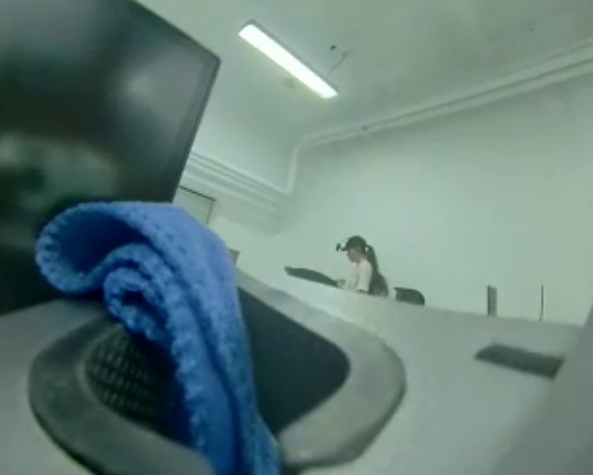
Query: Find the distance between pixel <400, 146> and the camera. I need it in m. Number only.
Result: 3.17
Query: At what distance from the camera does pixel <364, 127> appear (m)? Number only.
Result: 3.26
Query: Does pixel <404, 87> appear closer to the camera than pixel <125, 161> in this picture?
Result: no
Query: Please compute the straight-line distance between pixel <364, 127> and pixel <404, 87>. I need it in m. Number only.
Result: 0.73
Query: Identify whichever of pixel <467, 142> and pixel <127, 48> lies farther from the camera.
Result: pixel <467, 142>
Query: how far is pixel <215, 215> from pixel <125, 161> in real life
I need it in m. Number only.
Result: 3.76
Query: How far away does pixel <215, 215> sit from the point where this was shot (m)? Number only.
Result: 3.71
